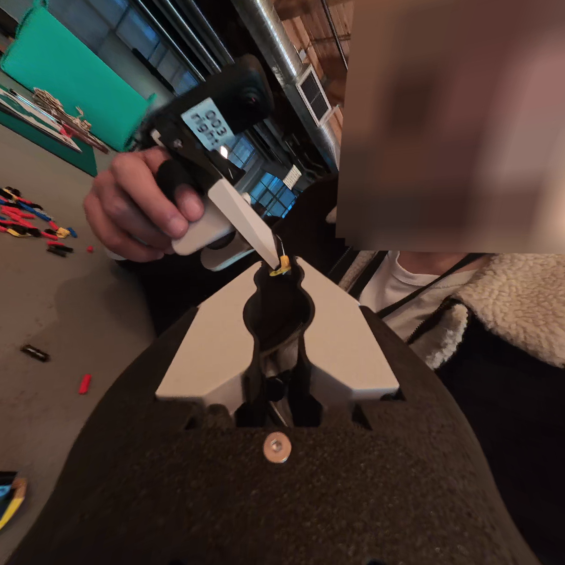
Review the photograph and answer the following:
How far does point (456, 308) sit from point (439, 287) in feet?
0.20

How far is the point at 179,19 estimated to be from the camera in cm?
418.1

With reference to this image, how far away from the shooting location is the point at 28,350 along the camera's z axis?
16.3 centimetres

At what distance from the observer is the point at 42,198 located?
337 millimetres

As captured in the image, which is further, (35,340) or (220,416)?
(35,340)

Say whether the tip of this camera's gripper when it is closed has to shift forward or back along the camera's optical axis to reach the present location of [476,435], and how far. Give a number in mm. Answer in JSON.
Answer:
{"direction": "forward", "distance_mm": 39}

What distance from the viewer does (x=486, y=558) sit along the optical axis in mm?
37

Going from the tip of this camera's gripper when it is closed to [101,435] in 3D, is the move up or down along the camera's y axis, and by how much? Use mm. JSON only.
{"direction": "down", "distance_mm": 50}

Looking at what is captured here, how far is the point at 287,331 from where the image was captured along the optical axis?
1.128ft

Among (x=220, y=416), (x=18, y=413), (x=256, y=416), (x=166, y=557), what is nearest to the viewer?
(x=166, y=557)

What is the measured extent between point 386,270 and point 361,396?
28.5 cm

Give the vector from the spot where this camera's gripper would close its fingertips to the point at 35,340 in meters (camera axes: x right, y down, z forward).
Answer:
(-0.183, 0.058, 0.022)

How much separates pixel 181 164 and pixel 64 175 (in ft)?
1.59

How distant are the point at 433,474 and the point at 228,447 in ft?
0.13

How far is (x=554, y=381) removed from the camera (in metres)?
0.18

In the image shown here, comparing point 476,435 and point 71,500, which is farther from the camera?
point 476,435

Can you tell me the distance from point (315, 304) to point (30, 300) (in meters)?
0.25

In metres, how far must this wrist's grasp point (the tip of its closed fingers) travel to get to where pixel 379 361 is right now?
0.09

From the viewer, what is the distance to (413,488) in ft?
0.14

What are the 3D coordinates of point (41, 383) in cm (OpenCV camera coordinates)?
(-15.9, 6.6, 15.6)

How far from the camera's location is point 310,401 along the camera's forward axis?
0.978ft

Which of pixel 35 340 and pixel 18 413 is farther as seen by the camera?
pixel 35 340

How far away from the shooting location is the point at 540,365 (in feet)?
0.64

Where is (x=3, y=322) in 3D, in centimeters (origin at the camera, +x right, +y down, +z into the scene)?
(-20.1, 2.9, 17.0)

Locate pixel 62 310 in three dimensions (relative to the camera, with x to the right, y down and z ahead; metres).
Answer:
(-0.196, 0.025, 0.211)

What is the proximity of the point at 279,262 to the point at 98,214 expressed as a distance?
14.3 cm

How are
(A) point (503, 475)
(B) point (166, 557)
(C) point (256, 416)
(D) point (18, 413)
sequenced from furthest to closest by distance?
(C) point (256, 416), (A) point (503, 475), (D) point (18, 413), (B) point (166, 557)
